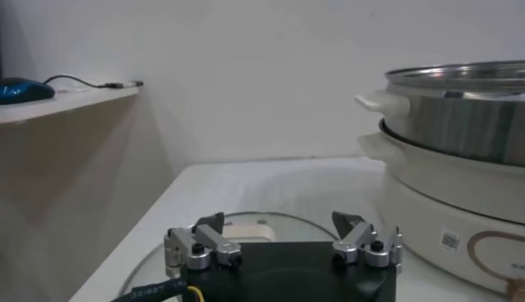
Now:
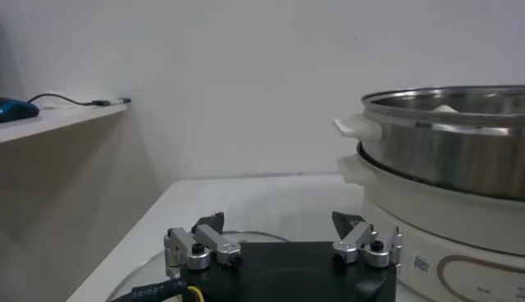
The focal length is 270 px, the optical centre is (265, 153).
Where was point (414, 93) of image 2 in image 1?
[440, 70]
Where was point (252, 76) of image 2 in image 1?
[265, 57]
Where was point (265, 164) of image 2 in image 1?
[278, 148]
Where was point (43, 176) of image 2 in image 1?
[57, 161]
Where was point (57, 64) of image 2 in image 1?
[69, 47]
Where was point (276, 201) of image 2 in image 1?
[292, 183]
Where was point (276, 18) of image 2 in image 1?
out of view
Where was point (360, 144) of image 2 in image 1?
[383, 121]
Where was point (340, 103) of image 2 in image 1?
[356, 84]
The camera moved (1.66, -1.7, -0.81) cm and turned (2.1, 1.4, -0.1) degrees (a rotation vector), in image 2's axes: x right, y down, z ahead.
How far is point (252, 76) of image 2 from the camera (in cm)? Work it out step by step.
Match in image 1: (265, 57)
Lens distortion: small
Corrected for the turn = (265, 57) rotated by (-2.1, -1.4, 0.1) degrees = (259, 68)
Disparity in y = 68 - 76 = -8 px, too small to triangulate
Depth ~ 62.7 cm
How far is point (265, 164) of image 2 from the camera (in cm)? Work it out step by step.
Match in image 1: (278, 148)
Lens distortion: small
Corrected for the turn = (278, 148) rotated by (-2.1, -1.4, 0.1) degrees = (271, 158)
Disparity in x = 271 - 265 = 6 px, too small to triangulate
Depth ~ 68.7 cm
